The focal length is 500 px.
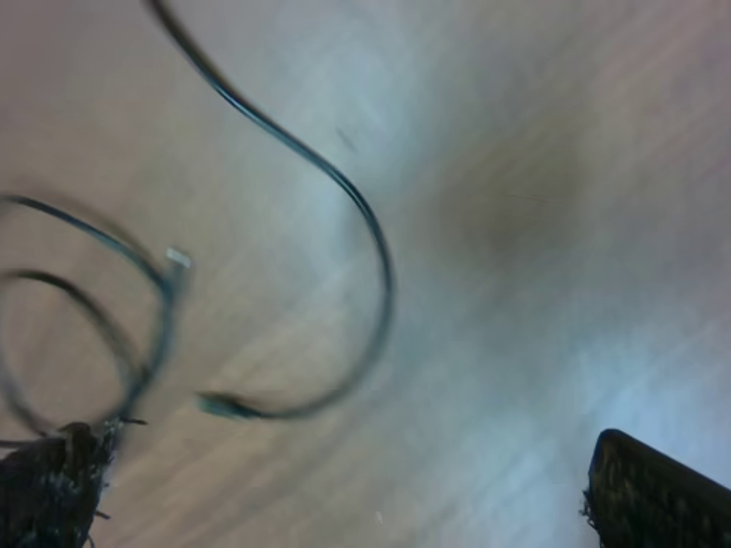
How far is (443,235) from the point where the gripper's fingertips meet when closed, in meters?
0.192

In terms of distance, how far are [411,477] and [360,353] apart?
8.9cm

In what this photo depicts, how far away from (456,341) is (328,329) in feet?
0.246

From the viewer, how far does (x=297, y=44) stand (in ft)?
0.841

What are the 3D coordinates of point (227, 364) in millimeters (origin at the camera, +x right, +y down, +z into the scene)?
(-87, 57, 308)

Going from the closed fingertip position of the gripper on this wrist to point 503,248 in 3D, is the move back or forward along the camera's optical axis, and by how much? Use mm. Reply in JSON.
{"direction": "forward", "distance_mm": 176}

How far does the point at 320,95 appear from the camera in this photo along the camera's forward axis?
10.29 inches

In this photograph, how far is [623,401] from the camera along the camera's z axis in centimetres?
28.5

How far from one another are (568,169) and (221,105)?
0.188m

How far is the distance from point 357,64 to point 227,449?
0.823 feet

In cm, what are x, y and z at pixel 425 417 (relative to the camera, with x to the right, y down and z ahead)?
(3.6, 8.7, 30.2)

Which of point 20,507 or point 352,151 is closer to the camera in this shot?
point 20,507

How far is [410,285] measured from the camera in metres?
0.282

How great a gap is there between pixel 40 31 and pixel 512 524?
40.6 centimetres

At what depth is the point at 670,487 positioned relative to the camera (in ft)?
0.244

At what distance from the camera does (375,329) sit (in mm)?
291

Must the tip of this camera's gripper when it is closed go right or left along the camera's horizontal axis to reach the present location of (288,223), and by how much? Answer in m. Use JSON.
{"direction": "left", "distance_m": 0.041}

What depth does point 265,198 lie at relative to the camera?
0.279 metres

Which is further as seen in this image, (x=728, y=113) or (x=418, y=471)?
(x=418, y=471)

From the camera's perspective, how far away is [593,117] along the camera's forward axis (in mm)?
249

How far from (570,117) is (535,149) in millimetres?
22

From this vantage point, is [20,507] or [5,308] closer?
[20,507]

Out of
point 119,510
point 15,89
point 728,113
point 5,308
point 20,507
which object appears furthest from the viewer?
point 119,510

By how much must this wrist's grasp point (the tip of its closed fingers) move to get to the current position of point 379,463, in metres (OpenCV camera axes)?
(0.012, 0.086, 0.218)

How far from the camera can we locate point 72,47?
269 mm

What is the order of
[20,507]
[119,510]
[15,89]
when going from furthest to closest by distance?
[119,510] > [15,89] > [20,507]

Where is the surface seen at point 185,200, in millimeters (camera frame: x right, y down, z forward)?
(-105, -43, 284)
